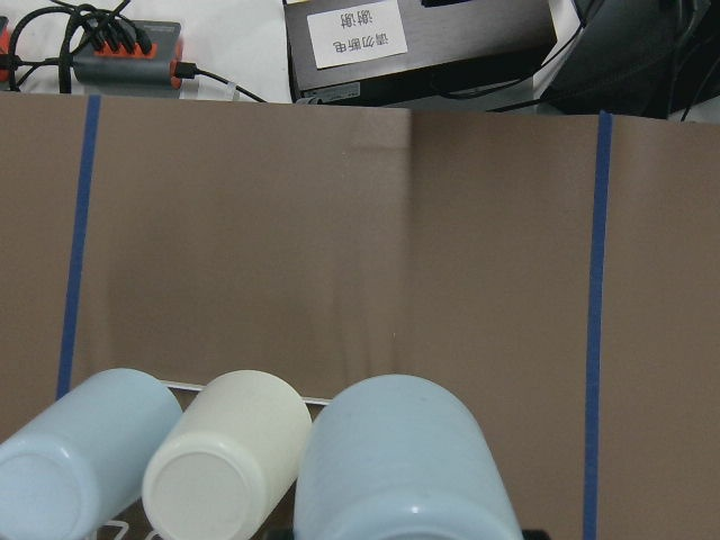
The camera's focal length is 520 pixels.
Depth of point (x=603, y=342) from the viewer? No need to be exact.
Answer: 392 millimetres
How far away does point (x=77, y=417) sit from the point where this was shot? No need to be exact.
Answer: 252 millimetres
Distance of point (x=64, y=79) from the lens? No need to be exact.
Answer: 454 millimetres
